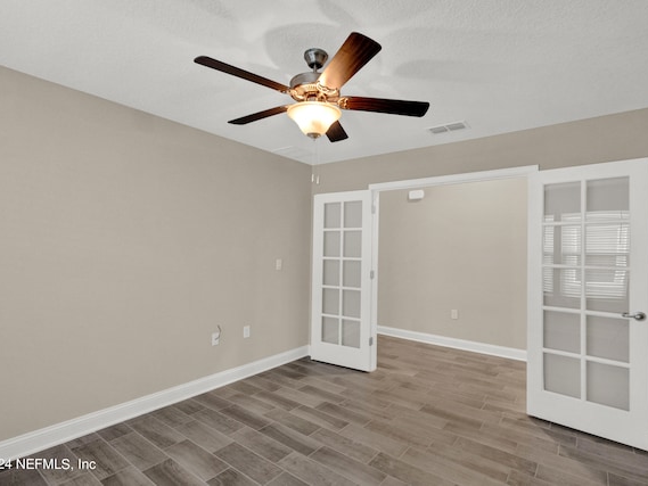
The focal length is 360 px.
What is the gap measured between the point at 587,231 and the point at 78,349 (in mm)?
4015

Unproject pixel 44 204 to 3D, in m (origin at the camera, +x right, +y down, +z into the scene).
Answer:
(-1.96, -0.27, 2.59)

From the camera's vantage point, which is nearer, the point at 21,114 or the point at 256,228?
the point at 21,114

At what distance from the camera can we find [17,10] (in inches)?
72.4

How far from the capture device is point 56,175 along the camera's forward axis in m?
2.64

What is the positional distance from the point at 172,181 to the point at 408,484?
9.87ft

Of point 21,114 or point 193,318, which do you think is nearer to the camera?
point 21,114

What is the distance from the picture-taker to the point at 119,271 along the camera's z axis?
2972 mm

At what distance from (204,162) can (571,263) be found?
11.1ft

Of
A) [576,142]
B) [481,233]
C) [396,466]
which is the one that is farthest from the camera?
[481,233]

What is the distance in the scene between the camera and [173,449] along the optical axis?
2.56m

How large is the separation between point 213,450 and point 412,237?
4049 mm

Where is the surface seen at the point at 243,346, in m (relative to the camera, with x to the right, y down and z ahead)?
(-0.88, 1.13, 3.95)

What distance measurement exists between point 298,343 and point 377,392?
139 centimetres

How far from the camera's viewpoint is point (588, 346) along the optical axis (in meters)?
2.76

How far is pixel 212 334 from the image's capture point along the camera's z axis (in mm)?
3662

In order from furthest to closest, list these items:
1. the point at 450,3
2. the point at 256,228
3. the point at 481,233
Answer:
the point at 481,233 > the point at 256,228 > the point at 450,3

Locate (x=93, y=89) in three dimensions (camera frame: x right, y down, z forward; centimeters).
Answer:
(-170, -114, 271)

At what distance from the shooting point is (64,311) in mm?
2684

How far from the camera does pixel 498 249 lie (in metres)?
4.73

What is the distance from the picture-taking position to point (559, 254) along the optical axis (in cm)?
291

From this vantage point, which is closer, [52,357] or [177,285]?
[52,357]

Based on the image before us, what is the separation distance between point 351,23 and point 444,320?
4343mm
